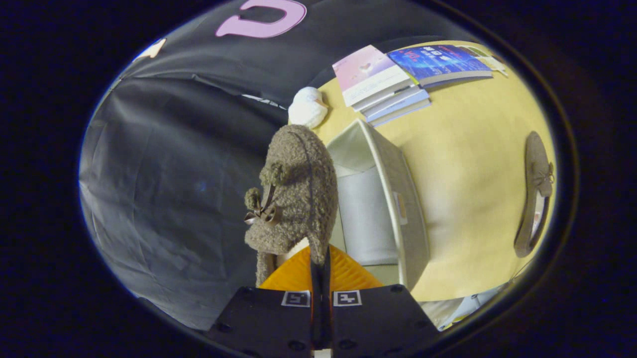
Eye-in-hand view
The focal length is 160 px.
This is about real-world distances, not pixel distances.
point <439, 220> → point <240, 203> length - 0.647 m
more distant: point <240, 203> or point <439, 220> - Point <240, 203>
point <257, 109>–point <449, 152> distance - 0.823 m
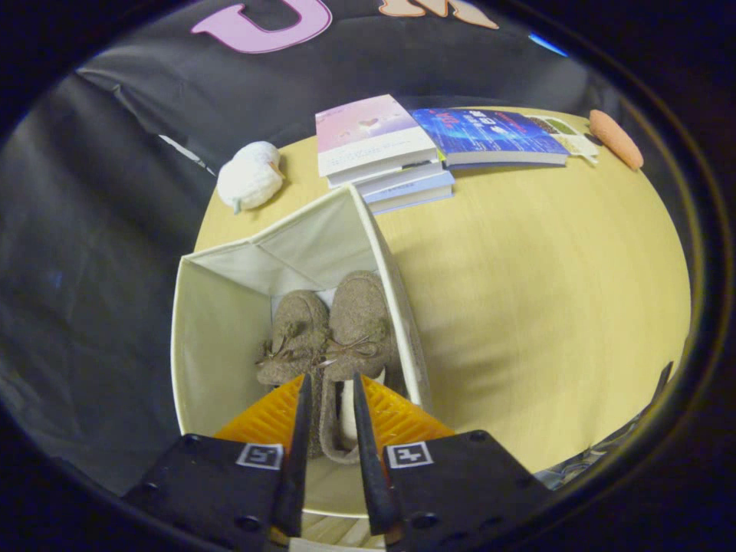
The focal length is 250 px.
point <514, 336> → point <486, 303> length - 0.059 m
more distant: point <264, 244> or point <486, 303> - Point <486, 303>
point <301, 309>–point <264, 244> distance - 0.107 m
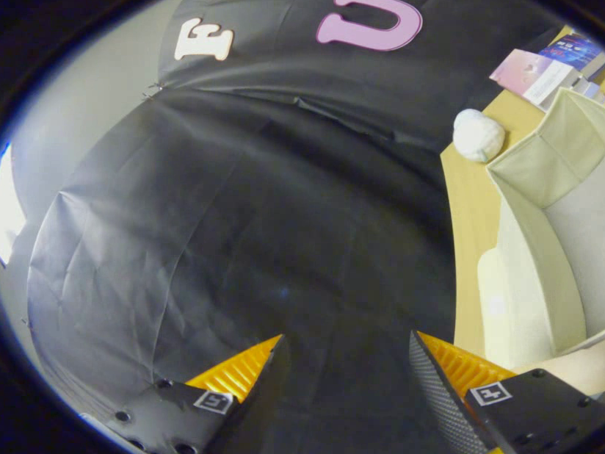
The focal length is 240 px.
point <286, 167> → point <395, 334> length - 0.556 m
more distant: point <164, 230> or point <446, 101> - Point <446, 101>
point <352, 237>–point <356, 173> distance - 0.244 m
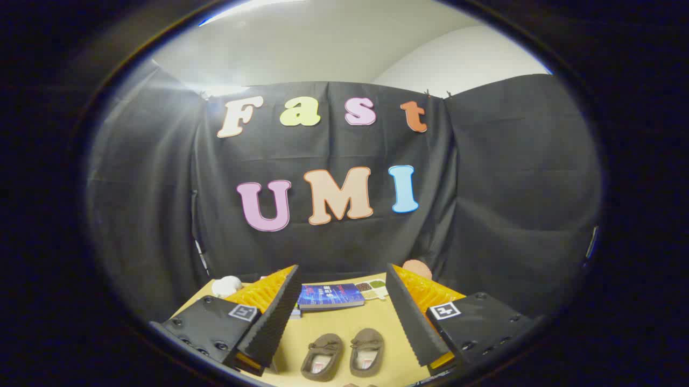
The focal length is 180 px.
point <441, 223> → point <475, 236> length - 0.260 m
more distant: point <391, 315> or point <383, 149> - Point <383, 149>
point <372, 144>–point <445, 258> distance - 1.018 m
